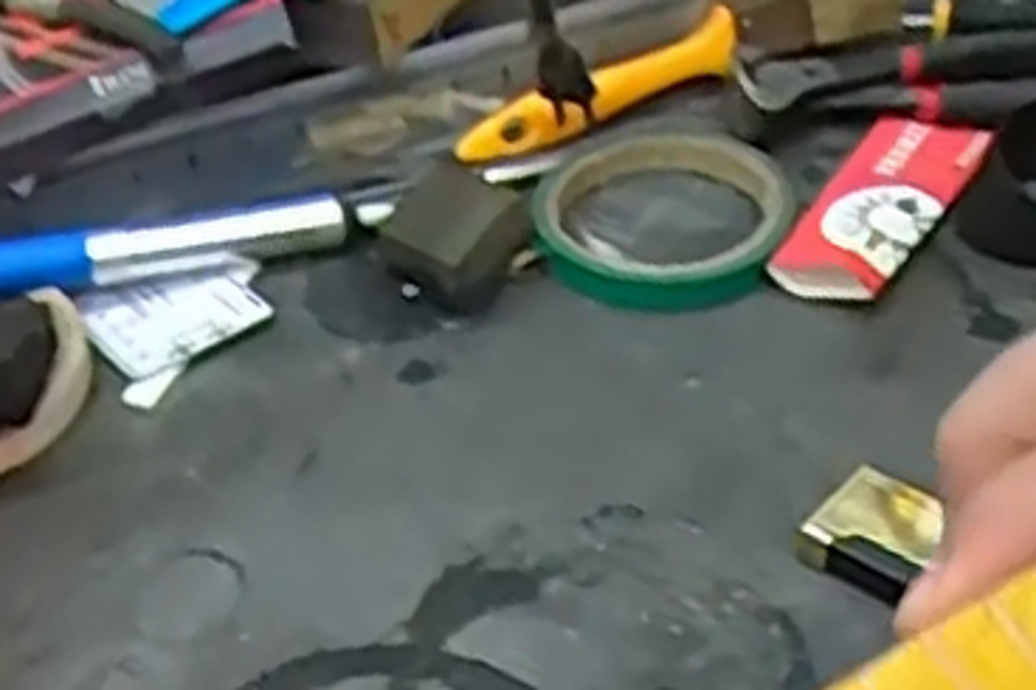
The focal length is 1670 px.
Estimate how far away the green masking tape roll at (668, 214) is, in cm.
58.5
